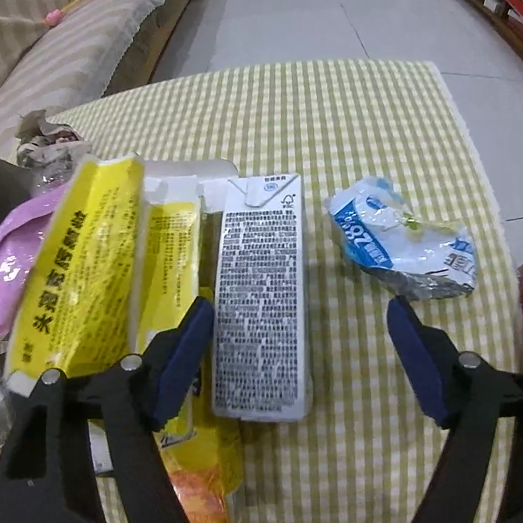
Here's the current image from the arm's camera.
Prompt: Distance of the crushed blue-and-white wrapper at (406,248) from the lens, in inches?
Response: 5.9 in

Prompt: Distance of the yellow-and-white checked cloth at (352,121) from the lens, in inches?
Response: 9.0 in

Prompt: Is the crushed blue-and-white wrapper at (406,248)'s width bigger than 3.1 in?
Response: no

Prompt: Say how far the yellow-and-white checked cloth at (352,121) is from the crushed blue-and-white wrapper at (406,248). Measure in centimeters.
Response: 12.3 cm

